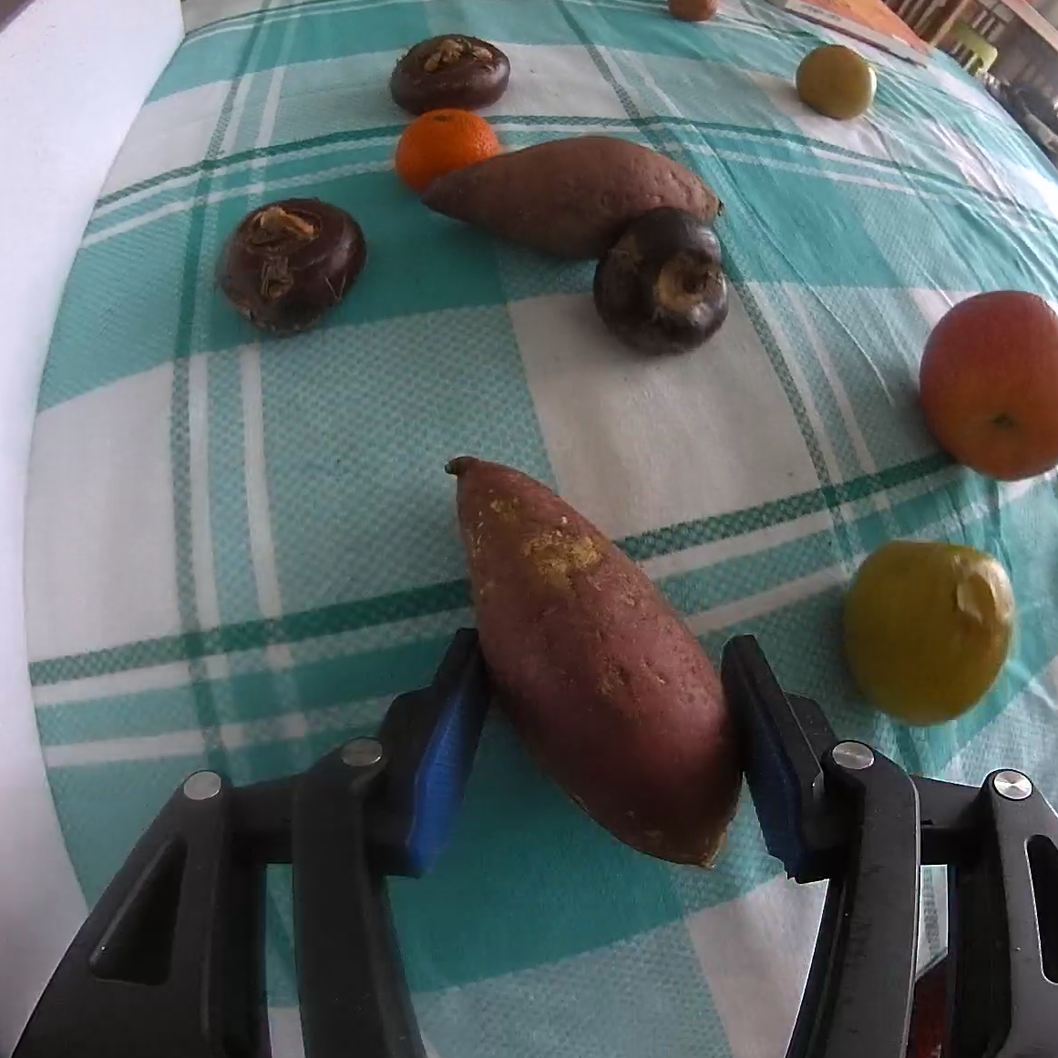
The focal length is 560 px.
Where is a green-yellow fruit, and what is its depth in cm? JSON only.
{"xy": [927, 611], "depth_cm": 11.4}
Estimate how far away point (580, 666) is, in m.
0.093
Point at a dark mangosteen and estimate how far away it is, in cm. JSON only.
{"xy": [658, 285], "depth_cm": 14.1}
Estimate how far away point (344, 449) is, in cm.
13.1
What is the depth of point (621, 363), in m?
0.159
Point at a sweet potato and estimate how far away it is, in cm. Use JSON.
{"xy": [608, 688], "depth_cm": 9.1}
